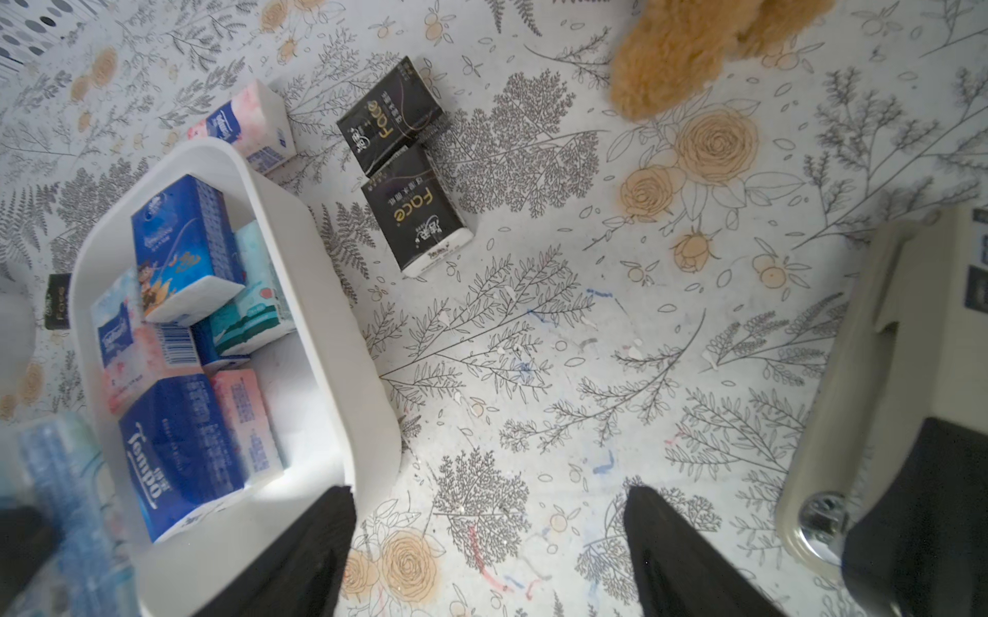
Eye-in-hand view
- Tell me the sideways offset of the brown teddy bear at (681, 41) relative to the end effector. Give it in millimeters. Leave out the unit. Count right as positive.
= +86
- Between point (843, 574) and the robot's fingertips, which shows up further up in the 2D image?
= the robot's fingertips
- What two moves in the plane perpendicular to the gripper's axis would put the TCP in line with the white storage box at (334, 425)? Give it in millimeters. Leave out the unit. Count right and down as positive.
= -73, +29
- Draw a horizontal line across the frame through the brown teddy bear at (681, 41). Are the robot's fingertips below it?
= yes
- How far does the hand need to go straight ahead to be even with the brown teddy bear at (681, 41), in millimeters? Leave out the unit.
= 131
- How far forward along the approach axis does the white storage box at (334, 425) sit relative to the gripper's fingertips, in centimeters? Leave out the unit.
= 5.8
